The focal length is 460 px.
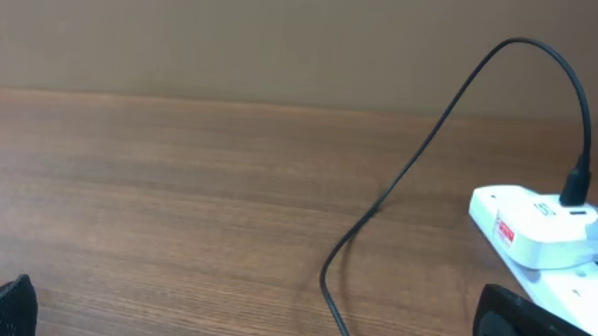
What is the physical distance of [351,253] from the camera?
0.369 meters

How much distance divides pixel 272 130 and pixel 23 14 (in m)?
0.416

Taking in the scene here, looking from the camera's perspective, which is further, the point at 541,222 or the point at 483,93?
the point at 483,93

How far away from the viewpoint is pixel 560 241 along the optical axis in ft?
1.039

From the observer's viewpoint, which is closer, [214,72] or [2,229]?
[2,229]

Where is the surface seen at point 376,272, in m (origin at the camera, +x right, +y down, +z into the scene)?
(0.057, 0.077, 0.353)

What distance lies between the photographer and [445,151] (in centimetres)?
51.4

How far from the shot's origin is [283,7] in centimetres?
56.5

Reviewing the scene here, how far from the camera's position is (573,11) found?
0.526 meters

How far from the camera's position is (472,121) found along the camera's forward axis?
57.9cm

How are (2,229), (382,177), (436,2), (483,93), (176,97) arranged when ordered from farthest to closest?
1. (176,97)
2. (483,93)
3. (436,2)
4. (382,177)
5. (2,229)

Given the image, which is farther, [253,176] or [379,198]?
[253,176]

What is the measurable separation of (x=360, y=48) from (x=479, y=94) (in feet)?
0.521

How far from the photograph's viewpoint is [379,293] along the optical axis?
335 millimetres

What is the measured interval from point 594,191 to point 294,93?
35.1 centimetres

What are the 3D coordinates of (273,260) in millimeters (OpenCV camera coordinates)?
(-21, 72, 361)

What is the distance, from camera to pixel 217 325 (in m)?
0.306

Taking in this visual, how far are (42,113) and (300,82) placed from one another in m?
0.361

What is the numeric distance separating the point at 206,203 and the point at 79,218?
0.115 m

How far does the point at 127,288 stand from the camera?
1.088 ft

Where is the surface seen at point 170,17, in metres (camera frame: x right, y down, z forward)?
(-0.173, -0.203, 0.591)

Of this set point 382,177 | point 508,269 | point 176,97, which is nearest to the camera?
point 508,269

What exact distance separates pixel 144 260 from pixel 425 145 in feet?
1.062
